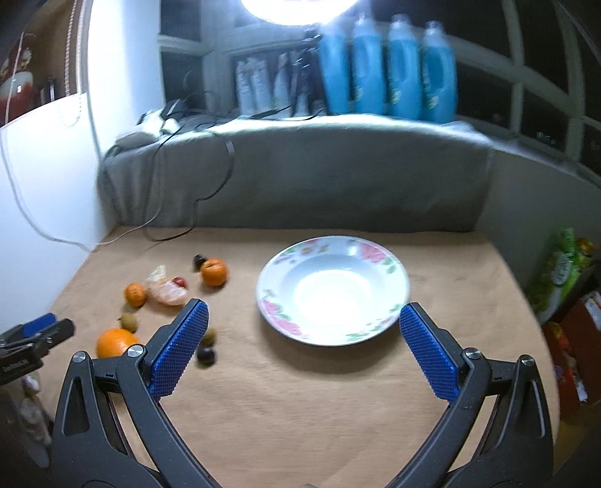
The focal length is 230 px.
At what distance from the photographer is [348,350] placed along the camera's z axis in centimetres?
21.9

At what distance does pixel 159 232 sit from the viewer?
450 mm

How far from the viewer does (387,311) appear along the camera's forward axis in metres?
0.232

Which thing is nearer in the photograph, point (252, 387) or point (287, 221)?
point (252, 387)

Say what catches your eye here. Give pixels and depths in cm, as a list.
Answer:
- flowered plate [387, 263]: 29.1 cm
- worktop [301, 405]: 17.3 cm

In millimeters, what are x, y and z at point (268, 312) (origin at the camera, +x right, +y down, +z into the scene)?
(-37, 82, 244)

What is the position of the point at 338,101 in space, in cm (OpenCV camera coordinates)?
(9.1, -34.5, 51.0)

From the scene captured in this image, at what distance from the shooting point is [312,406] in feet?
0.562

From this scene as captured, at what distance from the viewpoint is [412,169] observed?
0.325 metres

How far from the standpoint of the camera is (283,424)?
0.157 m

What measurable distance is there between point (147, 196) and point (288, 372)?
0.461 m

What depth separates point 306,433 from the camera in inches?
5.85

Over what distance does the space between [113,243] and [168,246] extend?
194 mm

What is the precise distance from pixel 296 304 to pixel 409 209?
24.9cm

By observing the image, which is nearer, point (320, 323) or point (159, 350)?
point (159, 350)

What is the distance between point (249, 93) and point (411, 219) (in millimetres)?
718

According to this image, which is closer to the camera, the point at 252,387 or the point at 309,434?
the point at 309,434

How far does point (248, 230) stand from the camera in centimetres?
43.3
